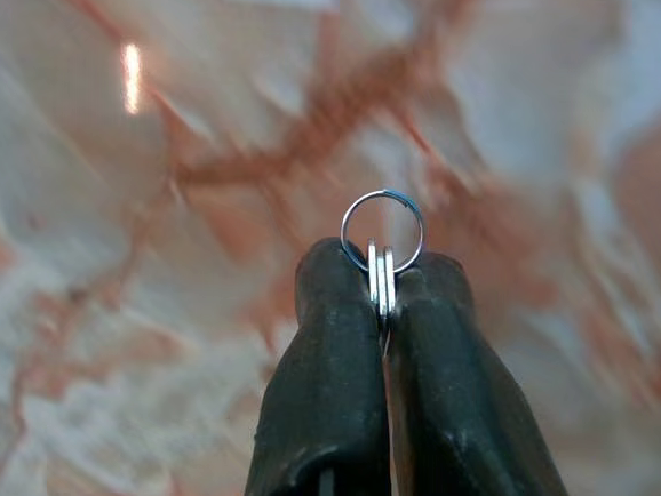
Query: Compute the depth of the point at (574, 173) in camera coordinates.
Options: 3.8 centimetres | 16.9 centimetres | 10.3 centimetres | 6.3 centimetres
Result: 10.3 centimetres
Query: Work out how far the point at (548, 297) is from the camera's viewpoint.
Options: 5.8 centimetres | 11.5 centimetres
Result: 11.5 centimetres
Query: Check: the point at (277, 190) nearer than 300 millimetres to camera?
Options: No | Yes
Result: Yes
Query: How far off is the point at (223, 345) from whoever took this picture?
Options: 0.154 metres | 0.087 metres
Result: 0.154 metres
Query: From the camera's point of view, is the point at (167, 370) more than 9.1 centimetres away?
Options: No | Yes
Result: Yes
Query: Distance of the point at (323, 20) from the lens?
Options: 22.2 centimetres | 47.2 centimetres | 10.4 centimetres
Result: 10.4 centimetres
